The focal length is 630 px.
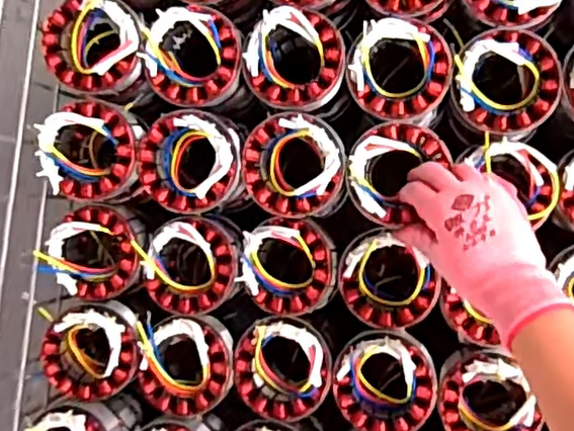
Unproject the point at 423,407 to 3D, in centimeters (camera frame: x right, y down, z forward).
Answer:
(11.6, 15.9, 56.6)

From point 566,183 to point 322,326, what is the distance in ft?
0.868

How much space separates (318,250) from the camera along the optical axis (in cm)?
57.3

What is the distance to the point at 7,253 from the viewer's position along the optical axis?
1.742ft

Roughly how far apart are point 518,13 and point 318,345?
327 mm

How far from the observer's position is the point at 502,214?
0.466 m

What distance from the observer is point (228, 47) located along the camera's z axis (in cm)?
53.1

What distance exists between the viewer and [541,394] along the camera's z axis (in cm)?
39.9

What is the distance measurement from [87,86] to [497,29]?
354mm

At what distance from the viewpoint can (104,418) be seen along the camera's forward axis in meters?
0.601

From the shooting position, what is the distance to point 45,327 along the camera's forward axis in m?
0.609

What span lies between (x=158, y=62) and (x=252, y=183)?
5.24 inches

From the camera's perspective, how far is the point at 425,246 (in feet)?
1.667

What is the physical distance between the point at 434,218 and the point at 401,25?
16.0cm

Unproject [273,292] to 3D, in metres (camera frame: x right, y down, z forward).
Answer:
(-0.012, 0.067, 0.587)

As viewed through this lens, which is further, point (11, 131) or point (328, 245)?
point (328, 245)

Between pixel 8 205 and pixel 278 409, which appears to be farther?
pixel 278 409

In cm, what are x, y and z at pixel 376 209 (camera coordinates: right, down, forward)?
(7.3, -0.7, 52.5)

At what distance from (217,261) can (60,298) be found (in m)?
0.169

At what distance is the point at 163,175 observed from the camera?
556 mm

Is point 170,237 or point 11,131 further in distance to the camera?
point 170,237
